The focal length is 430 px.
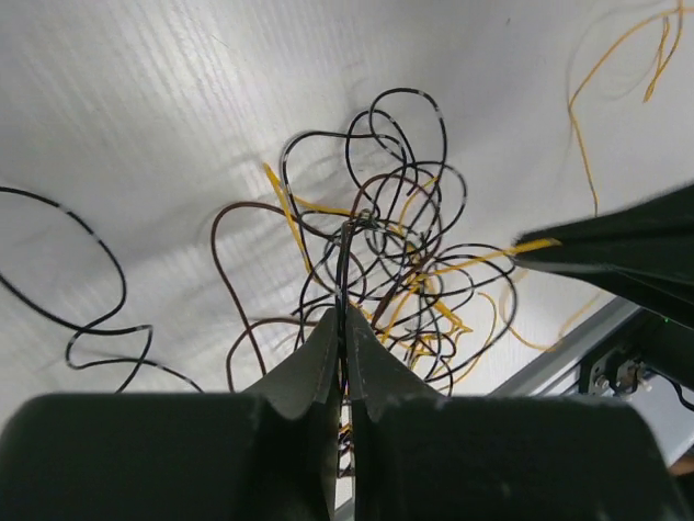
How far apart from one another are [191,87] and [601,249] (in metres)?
0.15

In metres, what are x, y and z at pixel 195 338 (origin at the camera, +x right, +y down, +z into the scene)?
(-0.066, 0.034, 0.183)

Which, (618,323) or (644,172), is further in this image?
(618,323)

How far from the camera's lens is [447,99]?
19.8cm

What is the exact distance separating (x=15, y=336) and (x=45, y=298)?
1.7cm

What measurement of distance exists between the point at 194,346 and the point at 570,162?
240mm

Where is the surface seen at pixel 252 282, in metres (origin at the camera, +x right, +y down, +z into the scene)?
(-0.042, 0.010, 0.186)

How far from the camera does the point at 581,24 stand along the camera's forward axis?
221mm

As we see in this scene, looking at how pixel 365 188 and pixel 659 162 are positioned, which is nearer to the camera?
pixel 365 188

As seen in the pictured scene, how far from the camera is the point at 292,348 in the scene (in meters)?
0.21

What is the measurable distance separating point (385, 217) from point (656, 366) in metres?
0.38

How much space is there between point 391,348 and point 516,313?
0.11 metres

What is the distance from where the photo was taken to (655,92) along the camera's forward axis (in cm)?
28.1

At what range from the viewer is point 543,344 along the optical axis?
351 millimetres

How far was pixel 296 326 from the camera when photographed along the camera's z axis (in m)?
0.21

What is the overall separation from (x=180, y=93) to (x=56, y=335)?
0.10 meters

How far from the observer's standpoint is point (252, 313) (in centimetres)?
19.3

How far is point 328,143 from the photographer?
0.579 ft

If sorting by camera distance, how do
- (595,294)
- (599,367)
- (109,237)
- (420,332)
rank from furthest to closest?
(599,367), (595,294), (420,332), (109,237)

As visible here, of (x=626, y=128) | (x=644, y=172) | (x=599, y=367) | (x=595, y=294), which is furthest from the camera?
(x=599, y=367)

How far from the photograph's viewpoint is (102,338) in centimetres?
16.2

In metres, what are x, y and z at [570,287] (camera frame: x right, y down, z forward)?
(0.171, 0.021, 0.334)

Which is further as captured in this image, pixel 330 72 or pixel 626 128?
pixel 626 128
